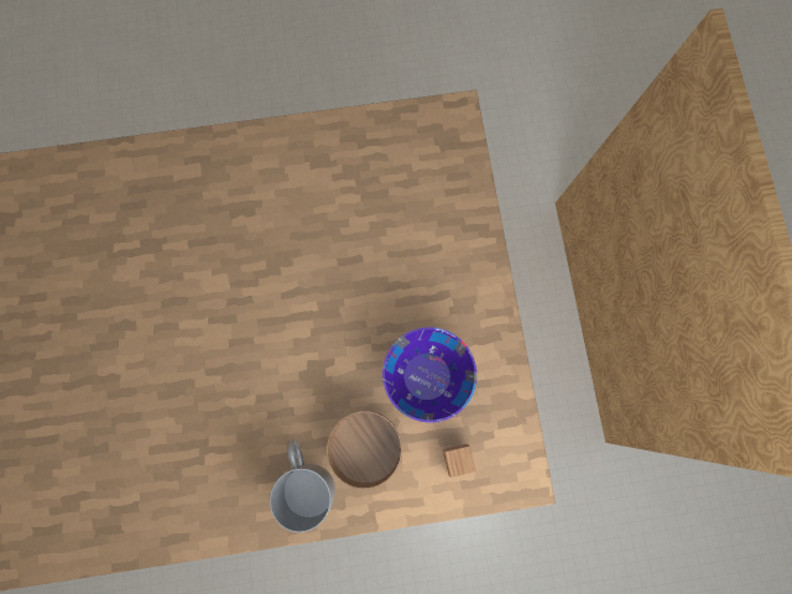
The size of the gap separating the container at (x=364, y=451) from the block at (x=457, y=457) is 6cm.
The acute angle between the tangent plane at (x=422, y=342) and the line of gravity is 25 degrees.
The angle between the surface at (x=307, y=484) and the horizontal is 0 degrees.
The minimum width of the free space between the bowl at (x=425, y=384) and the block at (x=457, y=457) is 5cm.
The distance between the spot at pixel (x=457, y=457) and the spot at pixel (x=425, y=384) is 12cm.
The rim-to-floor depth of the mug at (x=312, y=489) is 8cm.
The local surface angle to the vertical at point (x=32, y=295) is 90 degrees.
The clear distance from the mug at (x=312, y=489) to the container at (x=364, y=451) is 1cm.
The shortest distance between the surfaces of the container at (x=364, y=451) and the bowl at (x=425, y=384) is 2cm.
